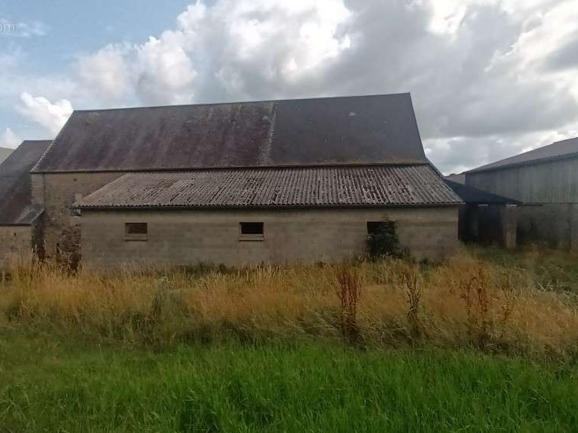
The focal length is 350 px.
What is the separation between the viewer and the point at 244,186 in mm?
14843

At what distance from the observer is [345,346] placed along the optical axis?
398 centimetres

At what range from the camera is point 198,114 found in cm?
2113

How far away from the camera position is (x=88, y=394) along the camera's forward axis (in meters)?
3.00

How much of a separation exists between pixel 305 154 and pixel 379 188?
5062mm

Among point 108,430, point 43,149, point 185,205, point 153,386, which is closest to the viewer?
point 108,430

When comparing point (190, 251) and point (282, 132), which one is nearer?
point (190, 251)

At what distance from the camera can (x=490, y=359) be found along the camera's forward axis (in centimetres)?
354

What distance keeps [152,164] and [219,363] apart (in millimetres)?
16797

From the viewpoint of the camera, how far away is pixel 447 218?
43.2ft

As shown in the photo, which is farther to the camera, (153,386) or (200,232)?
(200,232)

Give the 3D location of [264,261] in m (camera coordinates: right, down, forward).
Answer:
(-0.98, 1.71, 13.22)

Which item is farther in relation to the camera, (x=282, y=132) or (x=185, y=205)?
(x=282, y=132)

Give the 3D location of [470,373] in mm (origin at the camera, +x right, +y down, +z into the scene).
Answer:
(1665, 1450, 3322)

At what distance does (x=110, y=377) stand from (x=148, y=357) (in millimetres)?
589

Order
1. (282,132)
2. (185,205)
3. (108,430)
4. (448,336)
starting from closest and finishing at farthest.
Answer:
1. (108,430)
2. (448,336)
3. (185,205)
4. (282,132)

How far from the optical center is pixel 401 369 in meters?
3.27

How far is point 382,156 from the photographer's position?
698 inches

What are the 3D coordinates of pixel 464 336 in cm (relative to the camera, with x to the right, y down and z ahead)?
(196, 135, 405)

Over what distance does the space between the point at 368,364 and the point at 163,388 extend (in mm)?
1955

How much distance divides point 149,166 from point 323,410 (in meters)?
17.9

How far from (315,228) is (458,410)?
1046 centimetres

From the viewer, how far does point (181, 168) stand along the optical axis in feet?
58.5
